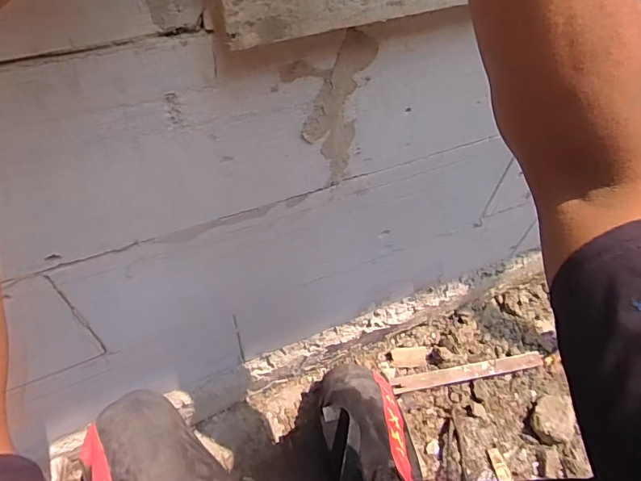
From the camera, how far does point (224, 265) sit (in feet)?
2.312

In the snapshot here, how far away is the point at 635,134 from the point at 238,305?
1.966 feet

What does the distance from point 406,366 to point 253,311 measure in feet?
1.367

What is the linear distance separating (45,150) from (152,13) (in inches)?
5.25

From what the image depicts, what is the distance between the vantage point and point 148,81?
1.088 ft

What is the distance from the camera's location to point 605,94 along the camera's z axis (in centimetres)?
23.3

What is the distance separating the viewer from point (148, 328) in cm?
68.9

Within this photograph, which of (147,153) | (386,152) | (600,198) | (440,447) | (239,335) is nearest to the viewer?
(600,198)

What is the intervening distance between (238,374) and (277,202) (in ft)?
1.378

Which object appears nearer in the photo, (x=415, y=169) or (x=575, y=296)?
(x=575, y=296)

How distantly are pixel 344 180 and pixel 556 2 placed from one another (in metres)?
0.315

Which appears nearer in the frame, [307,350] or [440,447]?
[307,350]

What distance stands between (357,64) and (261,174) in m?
0.138

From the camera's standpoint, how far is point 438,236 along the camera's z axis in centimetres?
73.6

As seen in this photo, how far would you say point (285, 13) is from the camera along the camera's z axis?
0.307 m

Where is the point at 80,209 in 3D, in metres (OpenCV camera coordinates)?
(-0.209, -0.027, 0.393)

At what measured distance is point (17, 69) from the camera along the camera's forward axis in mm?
289

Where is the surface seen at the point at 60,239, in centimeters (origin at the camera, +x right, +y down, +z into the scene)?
(-23.3, -0.1, 40.6)

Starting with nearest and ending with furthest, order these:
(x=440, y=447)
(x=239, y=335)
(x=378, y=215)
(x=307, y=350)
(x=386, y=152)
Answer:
1. (x=386, y=152)
2. (x=378, y=215)
3. (x=239, y=335)
4. (x=307, y=350)
5. (x=440, y=447)

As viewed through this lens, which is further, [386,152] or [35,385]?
[35,385]

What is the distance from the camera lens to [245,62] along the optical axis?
0.353 m

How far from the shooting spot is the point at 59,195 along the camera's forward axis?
0.372m

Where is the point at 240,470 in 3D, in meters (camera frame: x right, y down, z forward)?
(-0.153, 0.437, 0.858)
